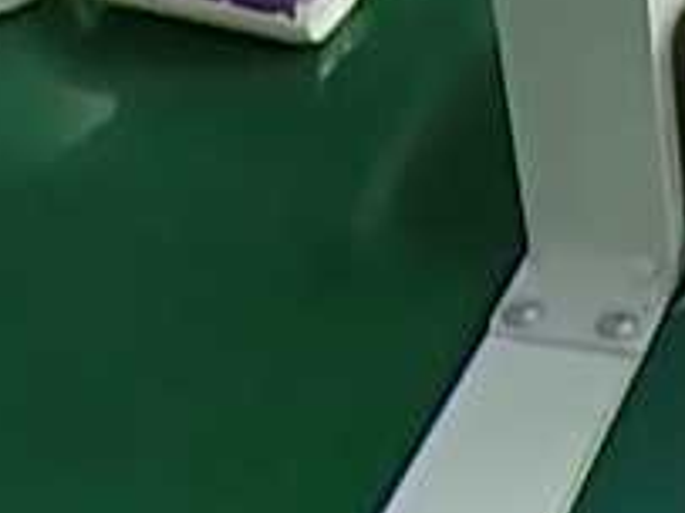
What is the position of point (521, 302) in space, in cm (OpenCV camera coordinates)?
(4.5, 1.2, 48.8)

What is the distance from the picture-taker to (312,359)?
603mm

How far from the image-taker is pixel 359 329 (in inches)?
23.11

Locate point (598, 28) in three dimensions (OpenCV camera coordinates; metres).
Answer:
(0.062, -0.055, 0.470)

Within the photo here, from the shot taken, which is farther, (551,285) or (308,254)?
(308,254)

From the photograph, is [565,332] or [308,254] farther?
[308,254]

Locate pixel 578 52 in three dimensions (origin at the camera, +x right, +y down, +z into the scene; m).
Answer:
(0.058, -0.050, 0.477)

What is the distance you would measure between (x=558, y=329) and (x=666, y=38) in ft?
0.248

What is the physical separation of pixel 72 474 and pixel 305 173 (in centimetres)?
14.3

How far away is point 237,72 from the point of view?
0.626 m

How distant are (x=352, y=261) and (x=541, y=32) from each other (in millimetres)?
129

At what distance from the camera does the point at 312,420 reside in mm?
616

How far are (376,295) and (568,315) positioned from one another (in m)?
0.110

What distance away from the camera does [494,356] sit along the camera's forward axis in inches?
19.11

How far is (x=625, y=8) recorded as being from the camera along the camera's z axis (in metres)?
0.463

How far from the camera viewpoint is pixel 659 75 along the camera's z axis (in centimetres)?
46.5

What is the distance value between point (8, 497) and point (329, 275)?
0.166m

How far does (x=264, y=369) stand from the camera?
61.3 centimetres

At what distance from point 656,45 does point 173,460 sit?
0.827 feet

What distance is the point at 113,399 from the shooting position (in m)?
0.647
